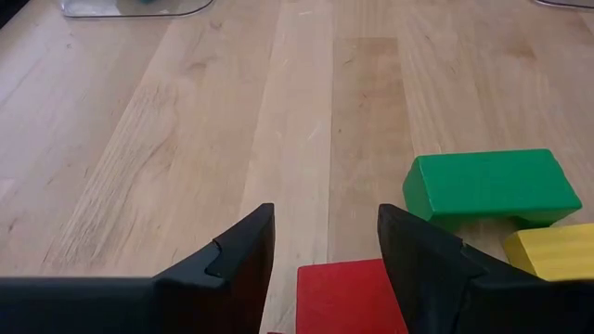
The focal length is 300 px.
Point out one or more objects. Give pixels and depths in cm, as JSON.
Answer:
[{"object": "green block", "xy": [487, 186], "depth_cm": 12.7}, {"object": "smooth red block", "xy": [348, 296], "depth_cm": 12.3}]

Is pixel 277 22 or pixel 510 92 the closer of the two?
pixel 510 92

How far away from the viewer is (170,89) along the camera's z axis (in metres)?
0.212

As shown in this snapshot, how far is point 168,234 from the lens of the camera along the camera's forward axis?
15.4 centimetres

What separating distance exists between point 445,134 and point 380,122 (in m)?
0.039

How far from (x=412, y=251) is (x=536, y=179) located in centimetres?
8.7

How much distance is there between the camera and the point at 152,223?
0.158m

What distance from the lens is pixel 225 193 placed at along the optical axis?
16.5 cm

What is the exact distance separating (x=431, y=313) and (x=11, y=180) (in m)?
0.231

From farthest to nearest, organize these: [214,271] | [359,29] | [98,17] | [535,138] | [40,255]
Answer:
1. [98,17]
2. [359,29]
3. [535,138]
4. [40,255]
5. [214,271]

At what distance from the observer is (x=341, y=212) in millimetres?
155

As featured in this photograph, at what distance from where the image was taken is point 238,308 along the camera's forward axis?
0.064m

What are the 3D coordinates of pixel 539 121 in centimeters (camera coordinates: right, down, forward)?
(14.4, -2.9, 17.8)

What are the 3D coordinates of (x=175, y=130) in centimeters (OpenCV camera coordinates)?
(-7.9, -2.5, 19.1)

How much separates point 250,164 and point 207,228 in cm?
4.3

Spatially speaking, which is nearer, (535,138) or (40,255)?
(40,255)

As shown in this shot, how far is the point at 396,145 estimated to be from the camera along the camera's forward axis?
175 mm

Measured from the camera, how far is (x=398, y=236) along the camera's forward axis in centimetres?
8.8
